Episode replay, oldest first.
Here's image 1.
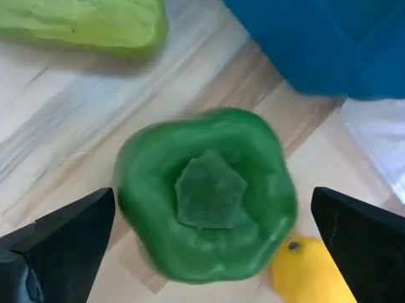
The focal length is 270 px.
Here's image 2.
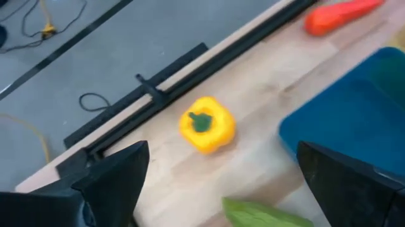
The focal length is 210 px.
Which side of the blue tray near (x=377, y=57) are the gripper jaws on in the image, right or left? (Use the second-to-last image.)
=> Left.
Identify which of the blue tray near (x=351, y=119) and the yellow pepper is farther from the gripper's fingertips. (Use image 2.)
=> The blue tray.
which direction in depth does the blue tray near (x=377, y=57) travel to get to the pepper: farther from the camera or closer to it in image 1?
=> Closer.
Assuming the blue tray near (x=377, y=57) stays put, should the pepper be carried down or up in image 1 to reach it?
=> Up.
